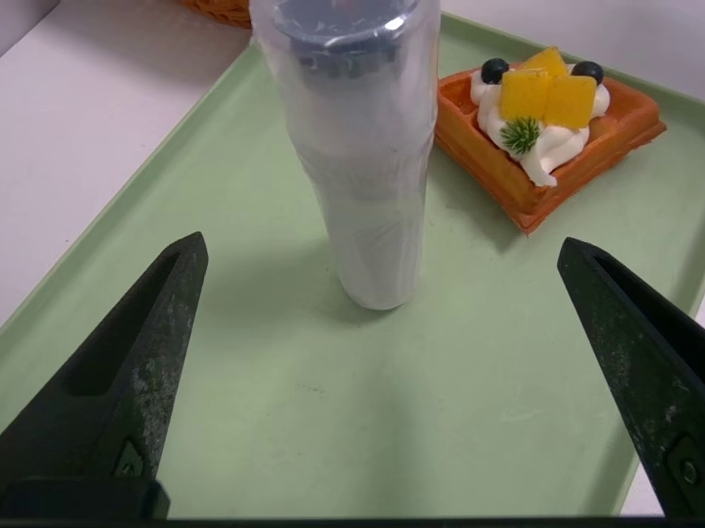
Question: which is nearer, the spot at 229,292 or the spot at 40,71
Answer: the spot at 229,292

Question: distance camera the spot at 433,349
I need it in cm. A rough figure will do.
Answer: approx. 21 cm

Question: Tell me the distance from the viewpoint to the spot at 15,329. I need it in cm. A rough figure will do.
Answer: approx. 23 cm

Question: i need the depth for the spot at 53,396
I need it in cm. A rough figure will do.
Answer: approx. 7 cm

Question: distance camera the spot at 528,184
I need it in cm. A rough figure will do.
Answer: approx. 20 cm

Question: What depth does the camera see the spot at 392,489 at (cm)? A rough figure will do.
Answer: approx. 19 cm

